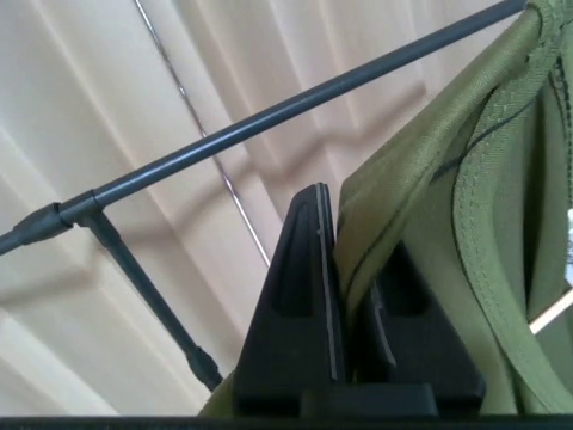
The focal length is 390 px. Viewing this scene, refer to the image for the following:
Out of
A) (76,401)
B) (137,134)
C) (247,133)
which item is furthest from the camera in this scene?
(76,401)

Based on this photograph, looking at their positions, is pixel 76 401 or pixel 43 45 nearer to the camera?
pixel 43 45

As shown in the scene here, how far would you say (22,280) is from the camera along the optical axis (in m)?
0.629

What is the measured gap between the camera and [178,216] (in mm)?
679

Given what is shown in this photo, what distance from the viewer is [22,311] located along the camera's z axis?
25.09 inches

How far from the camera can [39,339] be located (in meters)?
0.662

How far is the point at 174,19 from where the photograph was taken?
1.686ft

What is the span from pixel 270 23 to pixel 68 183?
372mm

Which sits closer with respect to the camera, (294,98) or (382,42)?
(294,98)

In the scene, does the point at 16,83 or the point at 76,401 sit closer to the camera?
the point at 16,83

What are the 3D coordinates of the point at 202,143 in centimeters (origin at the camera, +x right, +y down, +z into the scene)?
(-9.6, -8.2, 45.2)

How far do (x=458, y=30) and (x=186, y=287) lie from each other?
1.981 ft

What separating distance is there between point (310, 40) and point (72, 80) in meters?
0.348

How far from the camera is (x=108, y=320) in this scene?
0.732 metres

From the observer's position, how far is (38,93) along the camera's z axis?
523 mm

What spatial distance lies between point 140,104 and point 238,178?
0.174m

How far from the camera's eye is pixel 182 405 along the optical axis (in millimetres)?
885

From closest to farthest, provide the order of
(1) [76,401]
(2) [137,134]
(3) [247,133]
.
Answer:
(3) [247,133] < (2) [137,134] < (1) [76,401]

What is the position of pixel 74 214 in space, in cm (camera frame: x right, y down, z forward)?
(-22.7, -0.1, 43.1)

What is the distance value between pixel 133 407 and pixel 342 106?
71.9 centimetres

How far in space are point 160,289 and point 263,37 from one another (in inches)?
17.91

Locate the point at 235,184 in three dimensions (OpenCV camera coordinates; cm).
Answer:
(-8.0, -4.9, 62.9)

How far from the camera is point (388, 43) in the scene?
2.123 feet
